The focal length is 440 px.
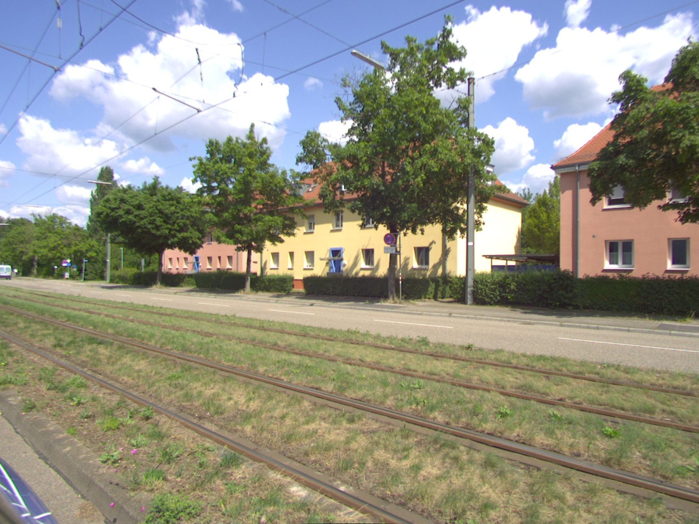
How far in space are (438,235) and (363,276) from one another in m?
6.61

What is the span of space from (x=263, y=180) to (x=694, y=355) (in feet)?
84.2

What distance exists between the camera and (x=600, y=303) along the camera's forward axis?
1727 centimetres

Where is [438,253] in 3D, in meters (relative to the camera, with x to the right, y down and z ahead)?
(5.47, -0.48, 26.81)

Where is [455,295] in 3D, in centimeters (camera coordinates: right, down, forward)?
(525, 160, 2154)

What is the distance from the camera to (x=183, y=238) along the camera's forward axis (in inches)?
1532

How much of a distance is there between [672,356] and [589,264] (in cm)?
1391

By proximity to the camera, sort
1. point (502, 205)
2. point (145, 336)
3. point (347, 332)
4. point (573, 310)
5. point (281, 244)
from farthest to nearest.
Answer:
point (281, 244) → point (502, 205) → point (573, 310) → point (347, 332) → point (145, 336)

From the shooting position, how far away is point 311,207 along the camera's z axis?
30.8 m

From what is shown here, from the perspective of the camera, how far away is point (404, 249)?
28.6 m

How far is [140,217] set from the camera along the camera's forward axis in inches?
1491

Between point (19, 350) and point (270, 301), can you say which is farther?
point (270, 301)

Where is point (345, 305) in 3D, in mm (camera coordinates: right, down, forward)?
(-210, 2272, 23649)

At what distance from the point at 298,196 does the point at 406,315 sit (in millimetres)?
15021

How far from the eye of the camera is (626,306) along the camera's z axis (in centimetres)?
1670

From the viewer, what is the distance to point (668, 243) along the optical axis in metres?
19.2

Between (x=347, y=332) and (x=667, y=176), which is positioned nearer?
(x=347, y=332)

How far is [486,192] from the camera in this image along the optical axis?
21.4 meters

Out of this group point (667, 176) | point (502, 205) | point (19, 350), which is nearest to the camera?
point (19, 350)

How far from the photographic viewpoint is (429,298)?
2323 centimetres

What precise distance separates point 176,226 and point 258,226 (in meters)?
19.0

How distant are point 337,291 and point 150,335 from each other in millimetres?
17483
